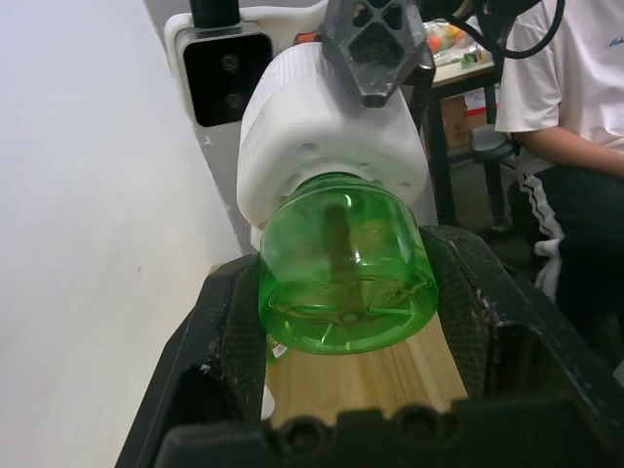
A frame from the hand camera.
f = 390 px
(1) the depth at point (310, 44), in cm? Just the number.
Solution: 10.9
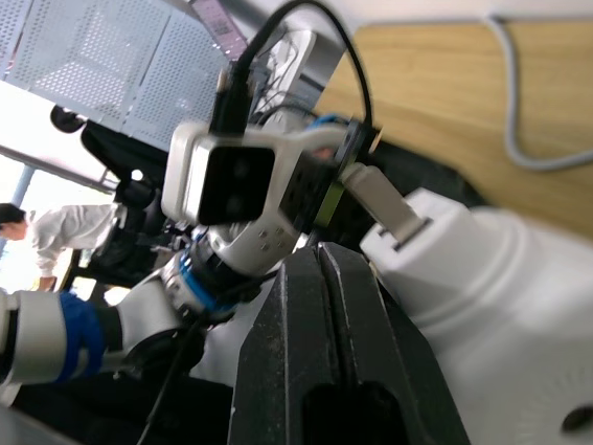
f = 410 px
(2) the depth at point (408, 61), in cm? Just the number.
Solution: 50.8
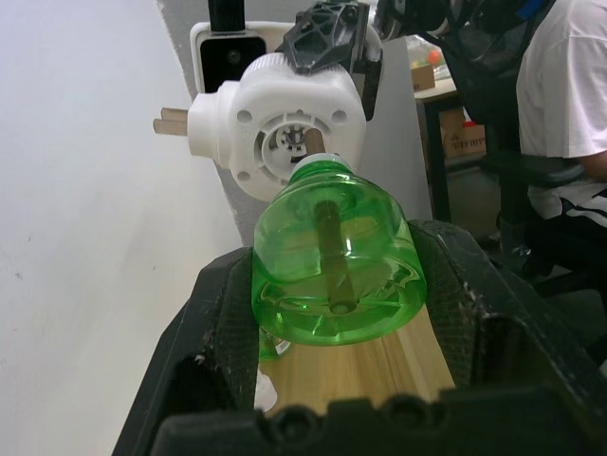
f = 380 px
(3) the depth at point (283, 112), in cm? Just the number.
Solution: 14.0
